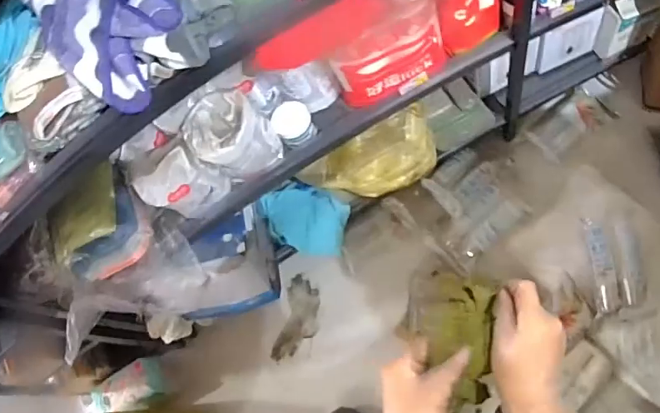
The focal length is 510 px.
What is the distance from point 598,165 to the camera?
127.9 cm

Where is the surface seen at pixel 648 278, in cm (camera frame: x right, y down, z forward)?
(81.2, 16.5, 111.7)

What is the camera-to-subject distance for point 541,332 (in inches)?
14.85

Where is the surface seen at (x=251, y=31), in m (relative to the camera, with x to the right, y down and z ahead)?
(-0.122, -0.263, 0.730)

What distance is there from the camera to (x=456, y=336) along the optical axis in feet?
1.34

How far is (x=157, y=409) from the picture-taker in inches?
56.71

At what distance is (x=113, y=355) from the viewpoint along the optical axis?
1449mm

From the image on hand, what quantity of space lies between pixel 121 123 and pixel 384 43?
18.60 inches

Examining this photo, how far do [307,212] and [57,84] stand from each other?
0.85 meters

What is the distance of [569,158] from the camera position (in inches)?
52.14

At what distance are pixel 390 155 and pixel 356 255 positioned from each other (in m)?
0.34

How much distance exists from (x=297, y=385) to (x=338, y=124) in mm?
796

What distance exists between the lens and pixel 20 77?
62.0 centimetres

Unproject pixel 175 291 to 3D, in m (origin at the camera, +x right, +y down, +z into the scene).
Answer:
(-0.339, 0.174, 1.064)

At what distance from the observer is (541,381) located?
373 mm

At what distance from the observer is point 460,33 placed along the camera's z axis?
0.98 meters
